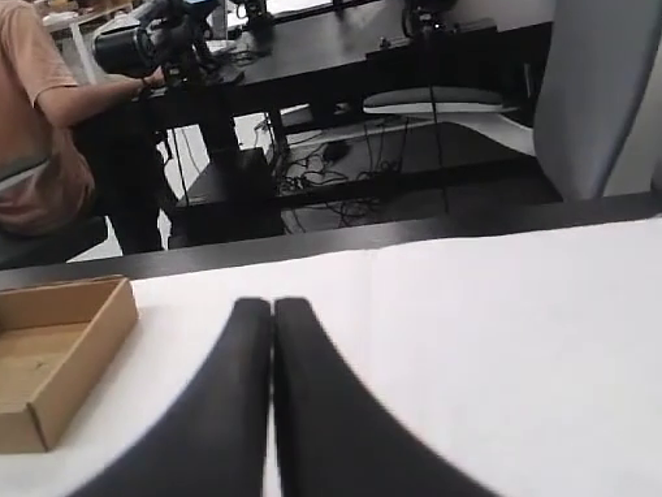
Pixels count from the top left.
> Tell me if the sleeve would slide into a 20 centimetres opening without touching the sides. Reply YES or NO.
YES.
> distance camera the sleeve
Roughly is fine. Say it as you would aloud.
One hundred fifty-four centimetres.
